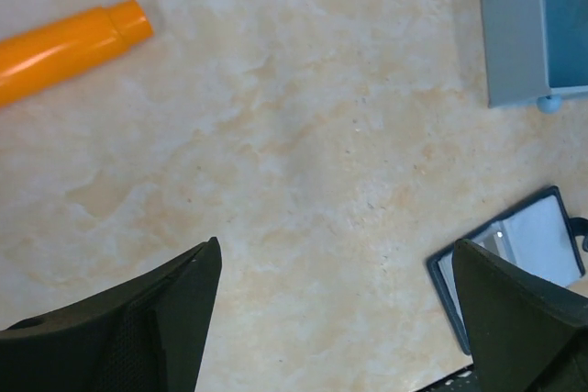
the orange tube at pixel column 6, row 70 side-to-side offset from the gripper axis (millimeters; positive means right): -194
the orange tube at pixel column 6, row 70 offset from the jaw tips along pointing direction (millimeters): 125
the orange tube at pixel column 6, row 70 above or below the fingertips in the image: above
